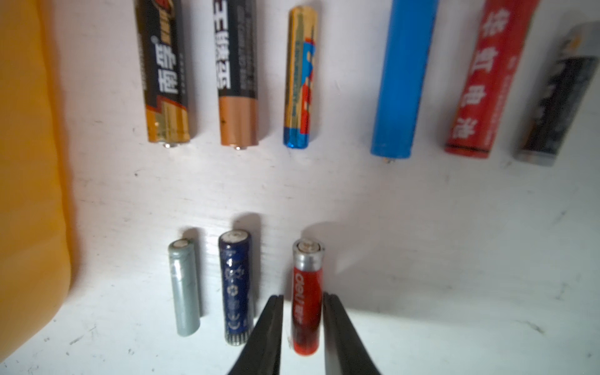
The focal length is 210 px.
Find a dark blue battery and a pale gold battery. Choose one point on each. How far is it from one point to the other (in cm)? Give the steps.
Dark blue battery: pixel (236, 240), depth ≈ 8.5 cm
Pale gold battery: pixel (238, 108), depth ≈ 7.1 cm
Offset in the image plane ≈ 4.5 cm
Depth offset = 8.5 − 7.1 = 1.4 cm
Distance = √(offset in the image plane² + depth offset²) = √(4.5² + 1.4²) = 4.7 cm
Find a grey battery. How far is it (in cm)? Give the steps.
Position in the image: (182, 253)
Opposite edges: (180, 239), (189, 335)
Apparent size = √((189 − 180)² + (335 − 239)²) = 96 px
True size ≈ 4.4 cm
Distance = focal length × true size ÷ apparent size = 210 × 4.4 ÷ 96 = 9.6 cm
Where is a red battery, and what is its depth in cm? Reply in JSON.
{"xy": [507, 14], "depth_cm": 6.1}
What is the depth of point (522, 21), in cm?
6.1
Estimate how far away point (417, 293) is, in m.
0.10
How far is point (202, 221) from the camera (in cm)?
9.5
